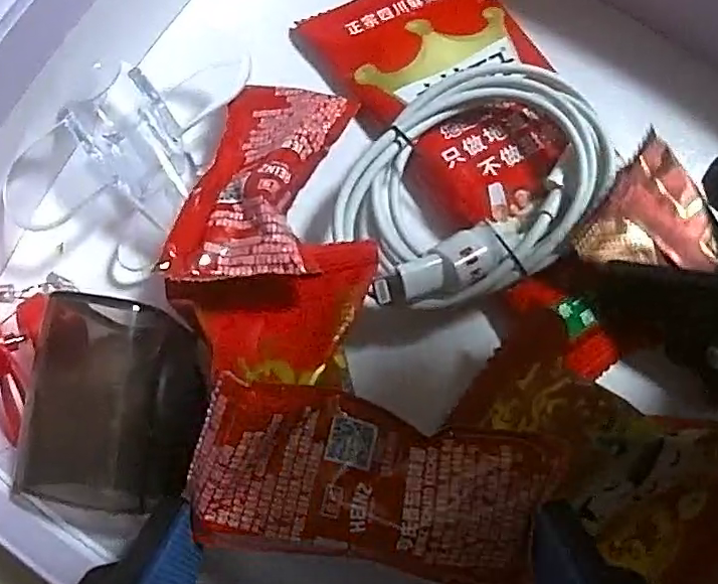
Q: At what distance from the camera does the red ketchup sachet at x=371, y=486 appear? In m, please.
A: Approximately 0.108 m.
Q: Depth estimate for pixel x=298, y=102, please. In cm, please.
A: The depth is 15.9 cm.
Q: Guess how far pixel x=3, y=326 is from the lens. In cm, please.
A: 14.6 cm, roughly.
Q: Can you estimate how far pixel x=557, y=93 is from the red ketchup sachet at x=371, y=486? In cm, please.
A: Just about 11.4 cm.
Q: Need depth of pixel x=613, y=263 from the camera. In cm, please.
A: Somewhere near 14.3 cm.
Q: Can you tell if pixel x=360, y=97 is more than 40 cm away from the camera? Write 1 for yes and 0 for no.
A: 0
